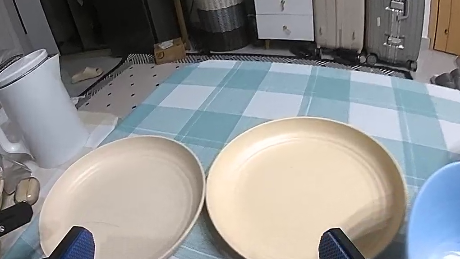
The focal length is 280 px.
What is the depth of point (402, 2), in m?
1.125
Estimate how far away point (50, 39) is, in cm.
267.3
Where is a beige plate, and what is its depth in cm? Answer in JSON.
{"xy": [289, 180], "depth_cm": 29.5}
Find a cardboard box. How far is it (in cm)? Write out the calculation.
Location: (169, 52)
Edges: (154, 54), (185, 48)
Size in the image = √((185 − 154)² + (54 − 48)²) = 32 px
Physical size ≈ 23.5 cm
Depth = focal length × physical size ÷ size in the image = 280 × 23.5 ÷ 32 = 205.6 cm
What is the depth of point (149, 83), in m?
1.759
